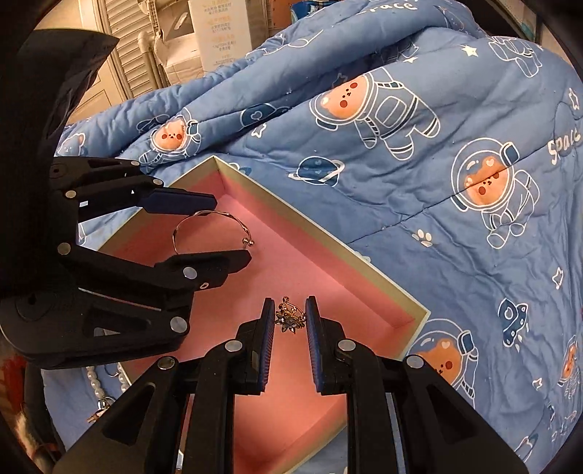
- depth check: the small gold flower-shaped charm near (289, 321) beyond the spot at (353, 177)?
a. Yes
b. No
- b
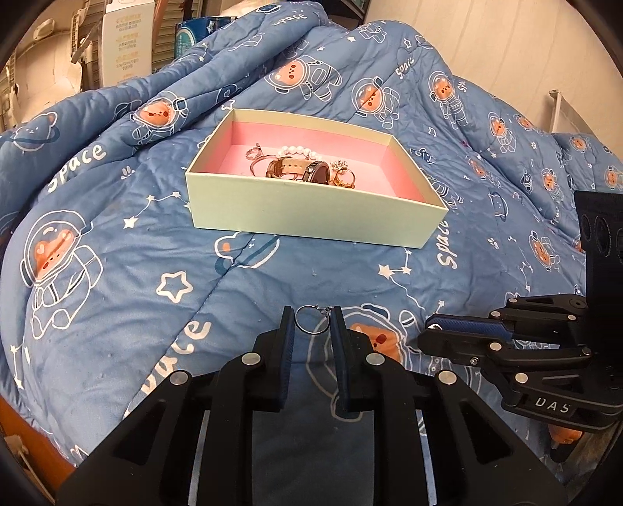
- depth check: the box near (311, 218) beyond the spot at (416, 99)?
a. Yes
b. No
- b
